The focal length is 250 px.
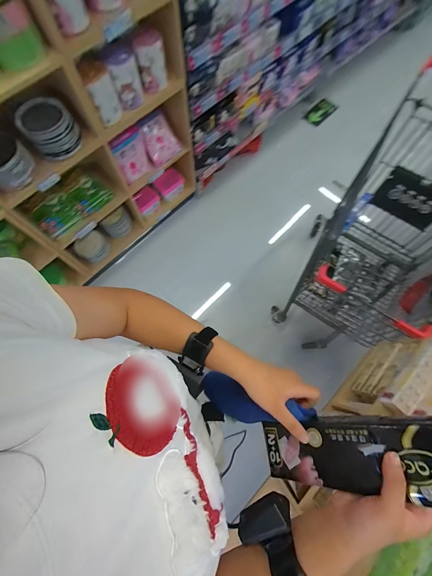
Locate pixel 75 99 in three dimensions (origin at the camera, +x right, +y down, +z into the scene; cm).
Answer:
(-46.1, -61.9, 83.3)

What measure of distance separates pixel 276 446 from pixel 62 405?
1.030 ft

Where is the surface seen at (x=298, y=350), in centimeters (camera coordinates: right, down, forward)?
(47.5, 36.1, 146.5)

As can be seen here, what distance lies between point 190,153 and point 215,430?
1.40m

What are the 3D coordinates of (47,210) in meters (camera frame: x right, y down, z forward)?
(-0.725, -0.333, 1.093)

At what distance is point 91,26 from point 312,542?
119.9 cm

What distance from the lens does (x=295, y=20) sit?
1.30 metres

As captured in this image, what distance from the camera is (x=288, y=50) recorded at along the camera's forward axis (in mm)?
1428

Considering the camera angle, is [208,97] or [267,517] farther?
[208,97]

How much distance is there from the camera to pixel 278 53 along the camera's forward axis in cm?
137.2

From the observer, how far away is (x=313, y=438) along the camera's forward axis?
330 millimetres

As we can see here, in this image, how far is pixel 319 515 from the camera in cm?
29.7

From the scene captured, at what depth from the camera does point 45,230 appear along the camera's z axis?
111.9 cm

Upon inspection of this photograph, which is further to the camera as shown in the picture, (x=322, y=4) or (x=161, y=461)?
(x=322, y=4)

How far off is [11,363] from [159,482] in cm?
14.0

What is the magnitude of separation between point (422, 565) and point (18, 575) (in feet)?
2.38

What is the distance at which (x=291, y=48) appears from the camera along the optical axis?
1442 mm

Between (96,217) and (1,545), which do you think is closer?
(1,545)

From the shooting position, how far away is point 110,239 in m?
1.55

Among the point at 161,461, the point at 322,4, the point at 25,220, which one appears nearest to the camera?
the point at 161,461

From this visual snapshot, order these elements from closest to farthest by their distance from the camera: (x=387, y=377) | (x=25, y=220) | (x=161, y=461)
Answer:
1. (x=161, y=461)
2. (x=25, y=220)
3. (x=387, y=377)

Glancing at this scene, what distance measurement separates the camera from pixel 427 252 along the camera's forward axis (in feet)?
3.49

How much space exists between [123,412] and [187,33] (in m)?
1.25
